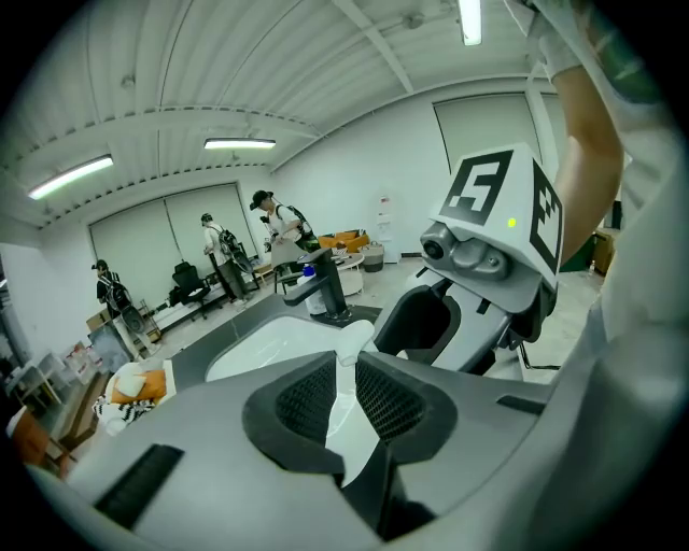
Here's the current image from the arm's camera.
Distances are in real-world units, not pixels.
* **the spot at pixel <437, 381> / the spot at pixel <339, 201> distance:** 378 cm
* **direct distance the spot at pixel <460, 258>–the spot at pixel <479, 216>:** 3 cm
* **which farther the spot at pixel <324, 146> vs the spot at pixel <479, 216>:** the spot at pixel <324, 146>
